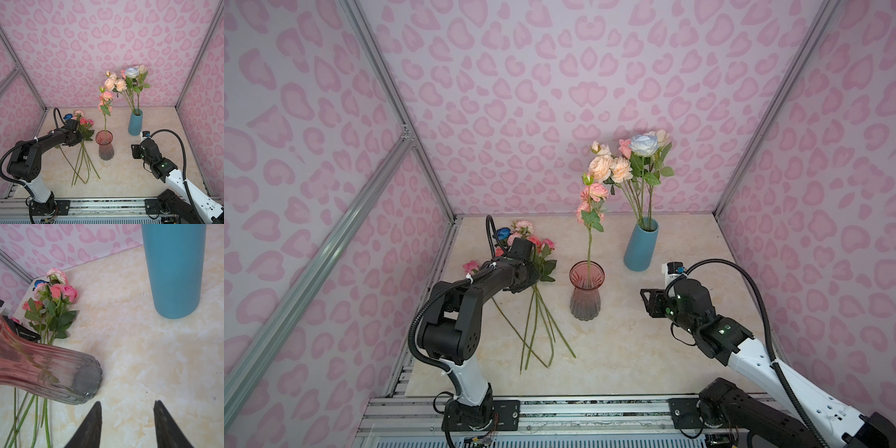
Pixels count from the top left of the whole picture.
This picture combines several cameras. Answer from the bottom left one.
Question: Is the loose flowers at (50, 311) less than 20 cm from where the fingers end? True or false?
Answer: False.

